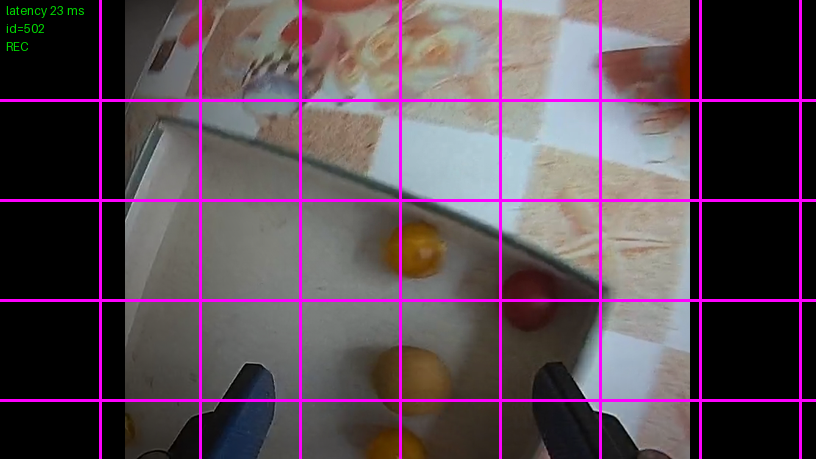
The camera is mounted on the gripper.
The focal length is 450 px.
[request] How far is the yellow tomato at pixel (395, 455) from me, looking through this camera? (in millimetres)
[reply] That's 141 millimetres.
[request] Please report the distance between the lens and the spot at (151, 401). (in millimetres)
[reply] Its depth is about 196 millimetres.
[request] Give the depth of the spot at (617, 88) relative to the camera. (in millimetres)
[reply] Approximately 165 millimetres.
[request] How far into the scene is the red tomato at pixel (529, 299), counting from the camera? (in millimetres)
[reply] About 141 millimetres from the camera.
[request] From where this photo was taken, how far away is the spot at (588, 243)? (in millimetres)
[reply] Maybe 158 millimetres.
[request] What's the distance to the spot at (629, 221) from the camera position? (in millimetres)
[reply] Somewhere near 154 millimetres.
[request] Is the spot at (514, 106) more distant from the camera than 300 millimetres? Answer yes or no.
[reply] No
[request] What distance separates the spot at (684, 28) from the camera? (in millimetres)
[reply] 160 millimetres, roughly.
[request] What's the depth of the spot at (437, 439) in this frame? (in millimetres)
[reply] Somewhere near 154 millimetres.
